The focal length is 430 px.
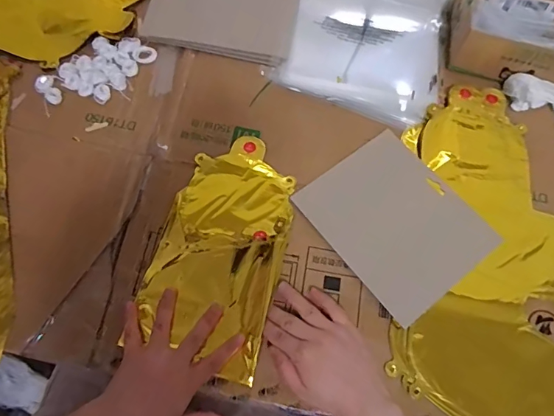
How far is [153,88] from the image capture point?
1.840 feet

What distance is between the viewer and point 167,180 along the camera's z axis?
1.686 ft

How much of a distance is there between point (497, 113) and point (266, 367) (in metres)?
0.438

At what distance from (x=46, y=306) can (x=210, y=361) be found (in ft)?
0.605

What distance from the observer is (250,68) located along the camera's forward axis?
579 millimetres

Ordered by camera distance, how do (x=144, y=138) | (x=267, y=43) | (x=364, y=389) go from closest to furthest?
(x=364, y=389)
(x=144, y=138)
(x=267, y=43)

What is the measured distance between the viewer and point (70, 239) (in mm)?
479

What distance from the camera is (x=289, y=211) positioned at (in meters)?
0.504

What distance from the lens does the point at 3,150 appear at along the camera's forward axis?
1.673 ft

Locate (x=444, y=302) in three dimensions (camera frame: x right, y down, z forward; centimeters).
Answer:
(18.5, 10.5, 48.0)

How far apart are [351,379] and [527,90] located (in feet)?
1.426

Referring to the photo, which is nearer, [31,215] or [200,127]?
[31,215]

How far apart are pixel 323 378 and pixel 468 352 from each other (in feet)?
0.568

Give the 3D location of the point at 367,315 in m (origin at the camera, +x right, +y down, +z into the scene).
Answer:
(0.099, 0.117, 0.472)

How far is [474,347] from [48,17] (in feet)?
2.209

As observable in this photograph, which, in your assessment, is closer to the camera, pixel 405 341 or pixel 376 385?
pixel 376 385

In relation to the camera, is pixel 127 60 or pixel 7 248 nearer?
pixel 7 248

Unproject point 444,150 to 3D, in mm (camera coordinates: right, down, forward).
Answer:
(210, -73, 545)

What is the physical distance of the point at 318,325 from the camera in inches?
17.07

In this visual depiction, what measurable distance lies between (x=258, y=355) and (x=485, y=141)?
385 mm

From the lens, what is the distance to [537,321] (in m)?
0.483

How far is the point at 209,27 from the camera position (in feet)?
1.994

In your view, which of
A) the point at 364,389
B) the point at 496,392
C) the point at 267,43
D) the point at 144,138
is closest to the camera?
the point at 364,389
